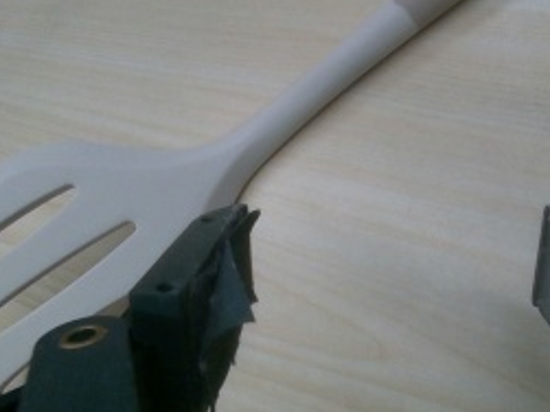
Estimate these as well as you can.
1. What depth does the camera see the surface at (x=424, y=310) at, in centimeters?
about 12.9 cm
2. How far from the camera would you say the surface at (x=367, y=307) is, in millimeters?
about 135 mm
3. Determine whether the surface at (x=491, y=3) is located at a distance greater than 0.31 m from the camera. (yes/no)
no
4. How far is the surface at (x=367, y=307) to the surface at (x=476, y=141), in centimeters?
about 6.3 cm
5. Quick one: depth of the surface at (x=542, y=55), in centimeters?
about 14.8 cm
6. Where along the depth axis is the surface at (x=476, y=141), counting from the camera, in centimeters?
about 14.4 cm
